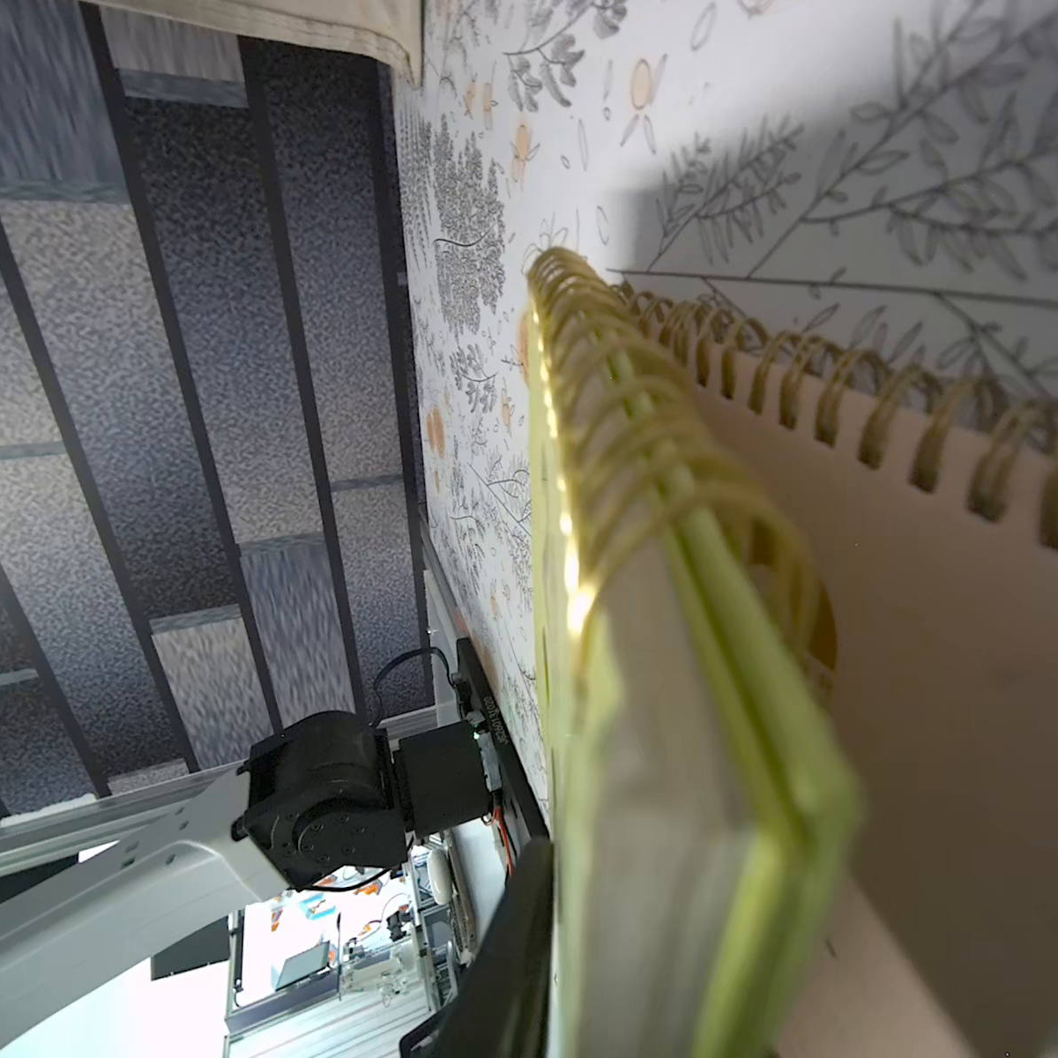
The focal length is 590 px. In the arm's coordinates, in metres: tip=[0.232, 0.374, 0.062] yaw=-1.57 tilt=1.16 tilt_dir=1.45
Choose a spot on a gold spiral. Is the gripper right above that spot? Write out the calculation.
Gold spiral: at (695, 328)
Going straight down, the gripper lands at: (840, 775)
Error right in the image: about -0.053 m
Error up in the image: about 0.075 m
Image right, in the arm's axes = (cos(yaw), sin(yaw)) = (cos(-1.57), sin(-1.57)) = (0.001, -1.000)
Image up, in the arm's axes = (-sin(yaw), cos(yaw)) = (1.000, 0.001)
Move = error right * image right + error up * image up = -0.053 * (0.001, -1.000) + 0.075 * (1.000, 0.001) = (0.075, 0.053) m
Goal = tip + move = (0.232, 0.374) + (0.075, 0.053) = (0.307, 0.427) m
Distance to move = sqrt(0.075^2 + 0.053^2) = 0.092 m
Lined up (within 0.02 m)? 0.092 >= 0.02, so no
